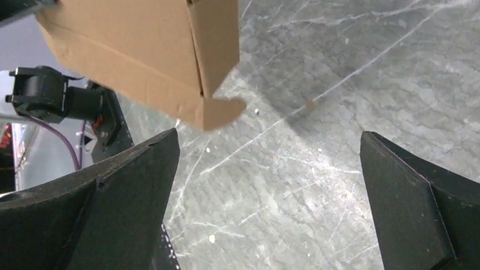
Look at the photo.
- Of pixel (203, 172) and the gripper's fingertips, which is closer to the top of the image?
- The gripper's fingertips
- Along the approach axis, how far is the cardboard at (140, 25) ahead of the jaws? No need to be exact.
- ~12 cm
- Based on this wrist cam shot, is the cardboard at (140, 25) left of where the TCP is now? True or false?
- True
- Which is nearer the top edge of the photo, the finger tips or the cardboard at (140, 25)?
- The cardboard at (140, 25)
